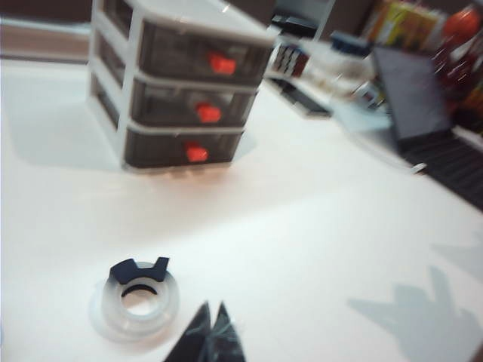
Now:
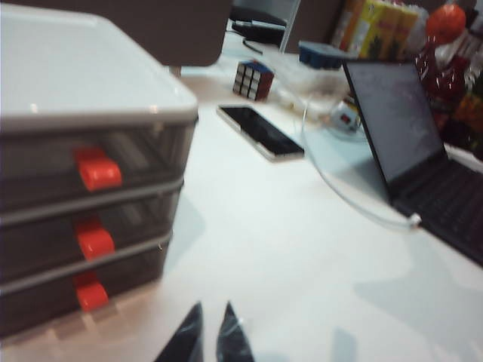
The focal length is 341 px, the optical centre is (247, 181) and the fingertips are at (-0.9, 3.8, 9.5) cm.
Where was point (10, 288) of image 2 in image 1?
[157, 131]
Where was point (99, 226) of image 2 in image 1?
[210, 105]
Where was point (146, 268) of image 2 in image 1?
[223, 153]
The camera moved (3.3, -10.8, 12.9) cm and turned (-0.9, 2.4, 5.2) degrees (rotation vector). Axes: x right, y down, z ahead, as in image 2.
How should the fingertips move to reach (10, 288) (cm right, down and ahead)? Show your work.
Same point in image 1: (157, 131)
Lens distortion: small
With the camera's turn undone = (157, 131) rotated by (0.9, -2.4, -5.2) degrees = (137, 134)
Parallax in y = 134 - 288 = -154 px
Pixels from centre = 134 - 181 = -47 px
Depth = (focal length · move down - pixels from centre · move ahead) / parallax = (341 · (-10.8) - (-47) · 12.9) / (-154) = (-3682.8 - (-606.3)) / (-154) = -3076.5 / (-154) = 20.0 cm
Right of the camera = (x - centre x) · depth / focal length = (10 - 247) · 20.0 / 341 = -13.9 cm
Down from the camera = (y - centre y) · depth / focal length = (288 - 181) · 20.0 / 341 = 6.3 cm
From the fingertips = (right, down, depth) - fingertips = (-13.9, 6.3, 20.0) - (-0.9, 3.8, 9.5) = (-13.0, 2.5, 10.5) cm
Would the fingertips close on that exact spot? no
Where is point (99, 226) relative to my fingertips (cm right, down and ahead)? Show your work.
Same point in image 1: (210, 105)
Lens distortion: small
With the camera's turn undone = (210, 105) rotated by (0.9, -2.4, -5.2) degrees = (188, 103)
Parallax in y = 103 - 226 = -123 px
Pixels from centre = 103 - 181 = -78 px
Depth = (focal length · move down - pixels from centre · move ahead) / parallax = (341 · (-10.8) - (-78) · 12.9) / (-123) = (-3682.8 - (-1006.2)) / (-123) = -2676.6 / (-123) = 21.8 cm
Right of the camera = (x - centre x) · depth / focal length = (99 - 247) · 21.8 / 341 = -9.5 cm
Down from the camera = (y - centre y) · depth / focal length = (226 - 181) · 21.8 / 341 = 2.9 cm
From the fingertips = (right, down, depth) - fingertips = (-9.5, 2.9, 21.8) - (-0.9, 3.8, 9.5) = (-8.6, -0.9, 12.3) cm
Would the fingertips close on that exact spot? no
